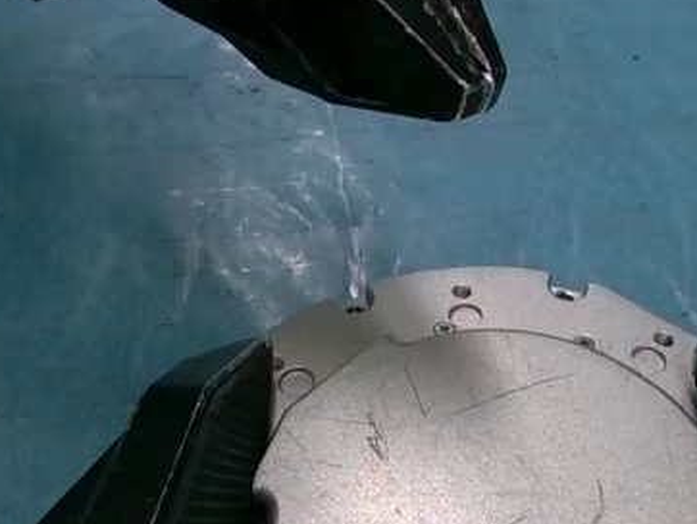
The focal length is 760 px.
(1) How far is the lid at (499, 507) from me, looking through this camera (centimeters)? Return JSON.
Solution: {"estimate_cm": 8.0}
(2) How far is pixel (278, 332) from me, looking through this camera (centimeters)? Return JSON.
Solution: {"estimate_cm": 10.7}
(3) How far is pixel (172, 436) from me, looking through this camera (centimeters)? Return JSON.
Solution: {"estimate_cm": 7.4}
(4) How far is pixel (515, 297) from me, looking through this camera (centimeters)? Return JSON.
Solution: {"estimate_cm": 10.6}
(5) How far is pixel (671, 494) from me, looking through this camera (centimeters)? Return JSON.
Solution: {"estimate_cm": 8.0}
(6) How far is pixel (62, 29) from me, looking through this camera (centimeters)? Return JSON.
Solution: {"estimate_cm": 24.1}
